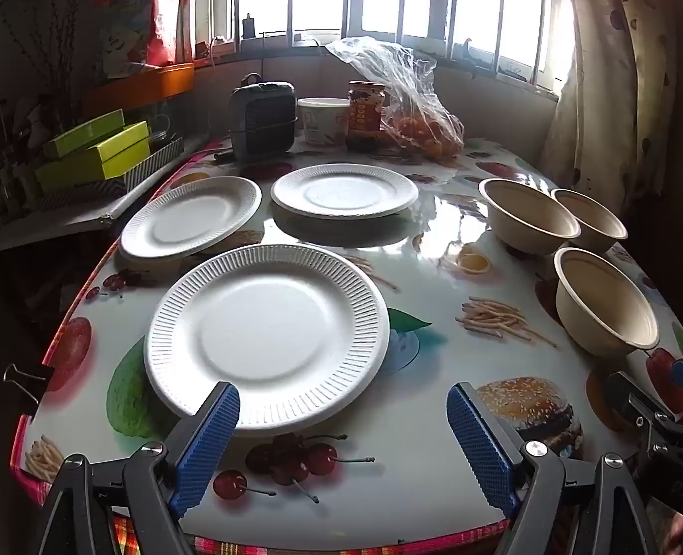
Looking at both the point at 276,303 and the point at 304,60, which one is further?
the point at 304,60

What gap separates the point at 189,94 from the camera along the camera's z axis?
2.083 ft

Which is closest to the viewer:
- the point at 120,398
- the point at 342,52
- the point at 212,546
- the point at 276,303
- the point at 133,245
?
the point at 212,546

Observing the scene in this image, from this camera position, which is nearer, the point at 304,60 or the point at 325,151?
the point at 325,151

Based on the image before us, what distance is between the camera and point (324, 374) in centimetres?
18.0

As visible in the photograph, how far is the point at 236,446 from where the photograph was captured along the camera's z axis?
14.5cm

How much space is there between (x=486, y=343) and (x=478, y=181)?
1.202 ft

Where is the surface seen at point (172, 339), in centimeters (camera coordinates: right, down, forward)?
(-12.2, 4.2, 19.3)

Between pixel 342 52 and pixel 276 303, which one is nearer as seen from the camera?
pixel 276 303

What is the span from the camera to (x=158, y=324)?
0.197 metres

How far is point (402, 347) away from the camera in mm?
204

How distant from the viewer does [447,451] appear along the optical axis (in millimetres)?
146

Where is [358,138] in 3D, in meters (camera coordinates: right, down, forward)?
(0.031, -0.258, 0.524)

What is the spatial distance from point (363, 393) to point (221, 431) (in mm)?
106

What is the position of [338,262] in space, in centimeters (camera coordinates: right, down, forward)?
(-0.2, -1.3, 25.4)

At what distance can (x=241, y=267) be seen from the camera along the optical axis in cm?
25.5

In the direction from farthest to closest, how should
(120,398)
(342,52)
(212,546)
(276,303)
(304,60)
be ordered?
(304,60) → (342,52) → (276,303) → (120,398) → (212,546)

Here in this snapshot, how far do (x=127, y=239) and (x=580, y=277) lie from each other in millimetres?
485

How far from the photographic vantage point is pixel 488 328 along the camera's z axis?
218 millimetres

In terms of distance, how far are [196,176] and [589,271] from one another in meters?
0.546

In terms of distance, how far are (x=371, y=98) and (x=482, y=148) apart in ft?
1.084

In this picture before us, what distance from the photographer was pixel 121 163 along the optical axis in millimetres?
439

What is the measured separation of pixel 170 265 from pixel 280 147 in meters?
0.320
